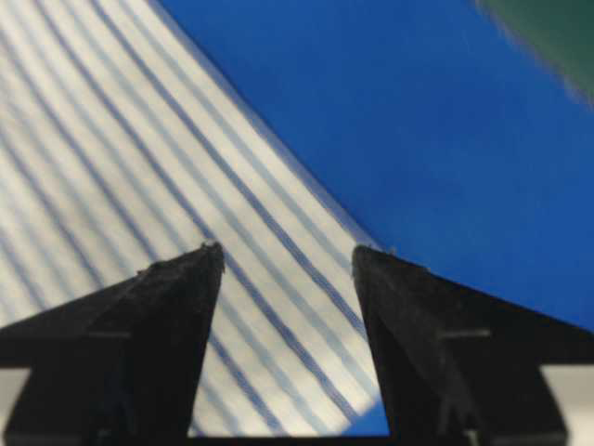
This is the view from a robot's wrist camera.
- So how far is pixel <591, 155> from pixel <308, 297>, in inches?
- 6.2 inches
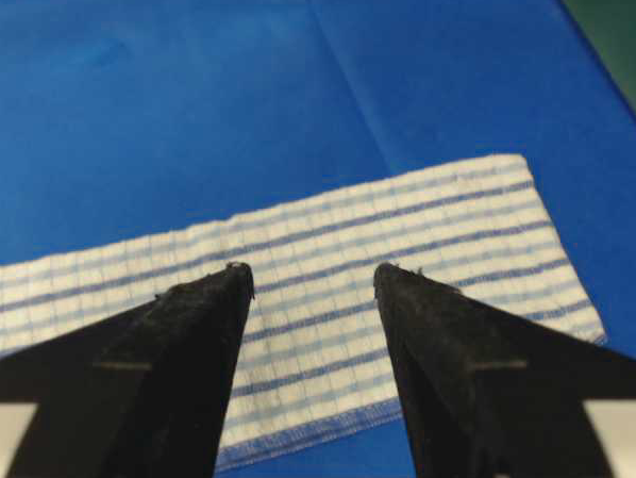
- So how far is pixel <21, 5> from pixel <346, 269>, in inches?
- 12.5 inches
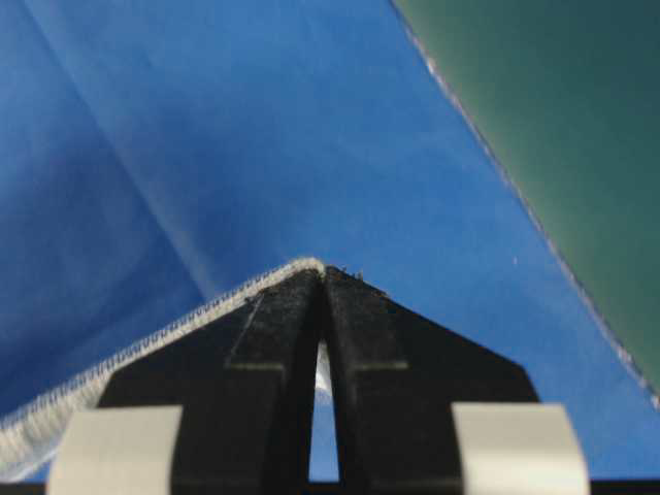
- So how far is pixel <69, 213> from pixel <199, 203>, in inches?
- 2.4 inches
